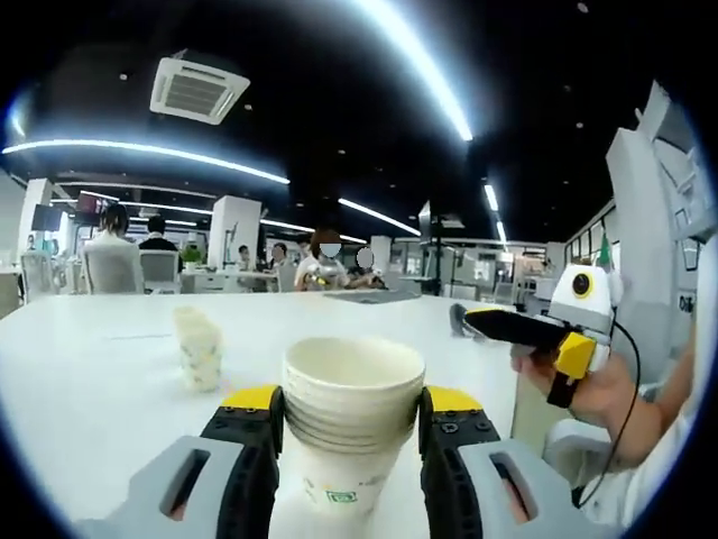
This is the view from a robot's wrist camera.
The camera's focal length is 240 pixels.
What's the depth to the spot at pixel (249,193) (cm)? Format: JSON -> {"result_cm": 452.3}
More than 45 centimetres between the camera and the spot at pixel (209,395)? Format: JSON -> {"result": false}
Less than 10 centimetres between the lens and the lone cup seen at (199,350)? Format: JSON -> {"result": false}
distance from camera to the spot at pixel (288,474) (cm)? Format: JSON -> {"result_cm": 13.8}
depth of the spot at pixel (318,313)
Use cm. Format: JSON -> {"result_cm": 80.4}
